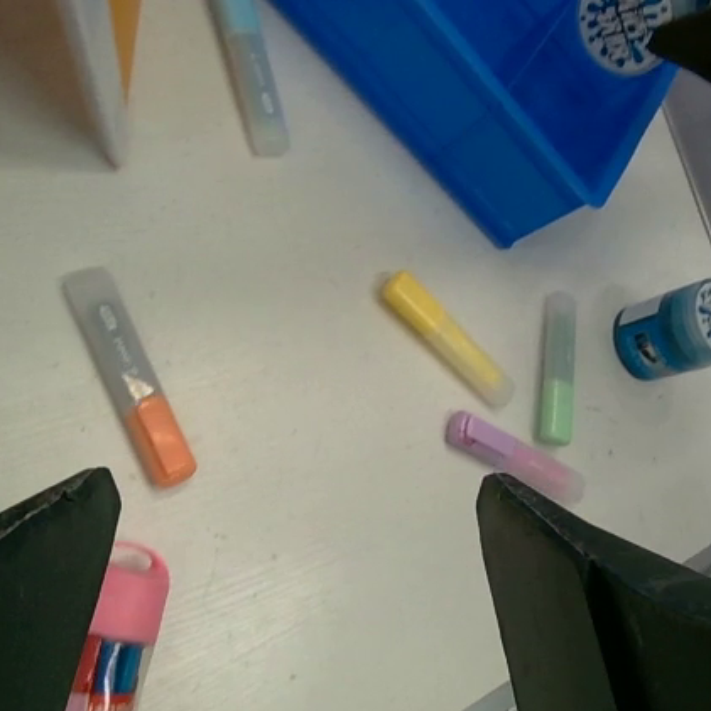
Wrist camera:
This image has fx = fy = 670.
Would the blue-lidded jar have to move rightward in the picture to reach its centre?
No
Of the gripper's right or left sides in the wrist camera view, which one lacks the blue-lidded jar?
Left
